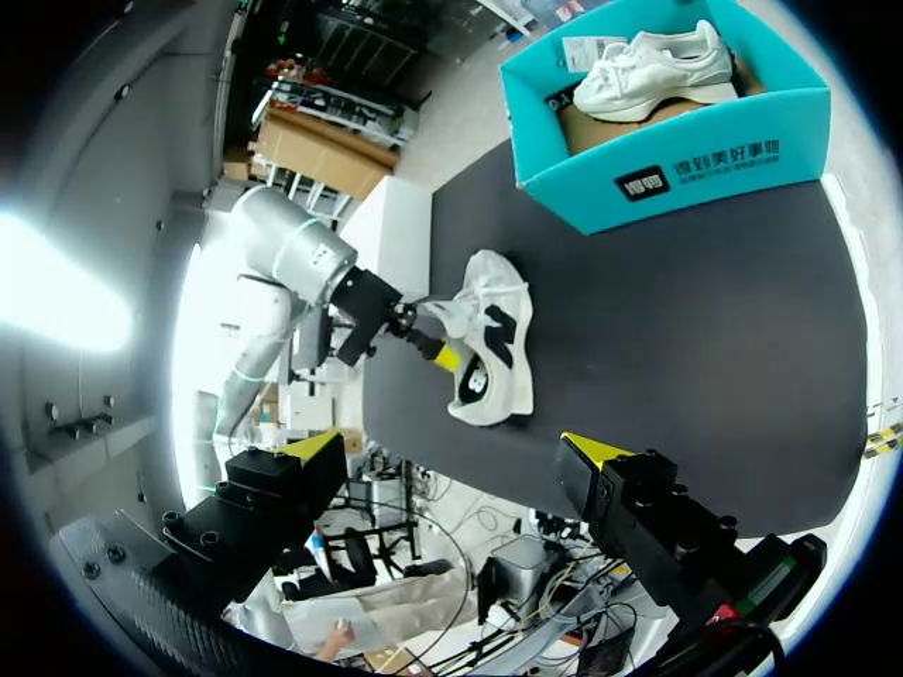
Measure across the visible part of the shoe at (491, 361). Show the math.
Physical size ≈ 25.6 cm
Endpoints: (468, 265), (505, 420)
Size in pixels = sqrt((505 - 468)^2 + (420 - 265)^2) = 159 px
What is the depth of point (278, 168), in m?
3.525
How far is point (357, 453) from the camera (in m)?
2.640
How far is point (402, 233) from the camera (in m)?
0.675
